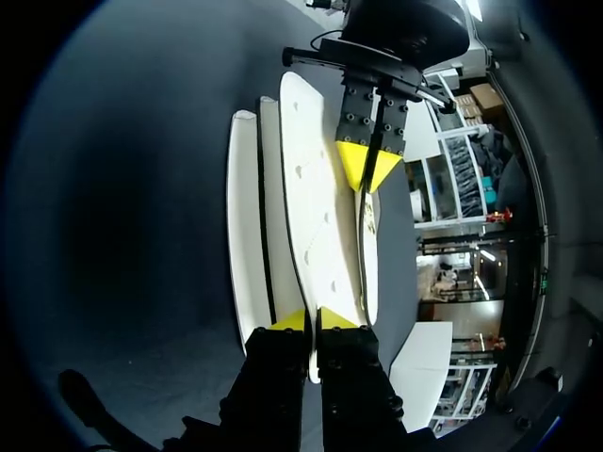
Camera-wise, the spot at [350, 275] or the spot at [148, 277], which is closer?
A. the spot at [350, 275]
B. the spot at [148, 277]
B

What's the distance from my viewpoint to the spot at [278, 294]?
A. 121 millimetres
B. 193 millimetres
A

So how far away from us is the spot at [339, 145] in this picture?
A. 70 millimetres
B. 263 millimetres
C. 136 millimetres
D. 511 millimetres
C

